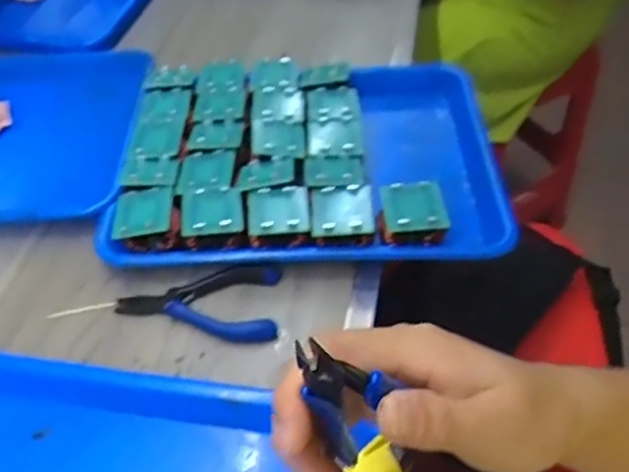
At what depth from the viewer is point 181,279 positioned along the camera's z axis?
45.4 centimetres

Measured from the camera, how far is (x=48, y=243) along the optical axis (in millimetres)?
480

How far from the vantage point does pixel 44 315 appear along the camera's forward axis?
1.474 feet

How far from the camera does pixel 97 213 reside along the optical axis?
0.48 m

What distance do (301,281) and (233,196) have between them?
3.41 inches

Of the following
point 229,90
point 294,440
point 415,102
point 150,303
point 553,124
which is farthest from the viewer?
point 553,124

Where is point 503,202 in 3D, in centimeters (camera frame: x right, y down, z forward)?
(14.8, -2.7, 46.6)

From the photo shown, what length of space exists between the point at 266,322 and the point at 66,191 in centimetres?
26.1

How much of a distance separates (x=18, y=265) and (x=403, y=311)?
468 millimetres

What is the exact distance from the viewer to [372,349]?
203 mm

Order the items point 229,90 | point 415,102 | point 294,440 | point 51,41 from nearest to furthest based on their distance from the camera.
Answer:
point 294,440, point 229,90, point 415,102, point 51,41

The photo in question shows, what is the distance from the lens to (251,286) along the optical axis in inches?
17.64

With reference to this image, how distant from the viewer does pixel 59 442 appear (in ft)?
1.24

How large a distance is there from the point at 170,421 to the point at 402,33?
1.951 feet

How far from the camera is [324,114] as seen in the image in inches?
21.27

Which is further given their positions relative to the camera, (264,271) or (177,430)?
(264,271)

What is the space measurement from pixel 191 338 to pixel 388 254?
0.16 meters

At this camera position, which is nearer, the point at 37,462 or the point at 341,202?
the point at 37,462

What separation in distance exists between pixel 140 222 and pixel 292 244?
120mm

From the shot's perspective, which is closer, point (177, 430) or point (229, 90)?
point (177, 430)

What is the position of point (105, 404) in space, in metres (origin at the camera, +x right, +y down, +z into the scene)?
(-0.141, 0.114, 0.381)

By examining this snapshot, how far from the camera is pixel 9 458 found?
0.37 m

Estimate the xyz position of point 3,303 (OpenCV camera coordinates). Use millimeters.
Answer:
(-254, 55, 456)
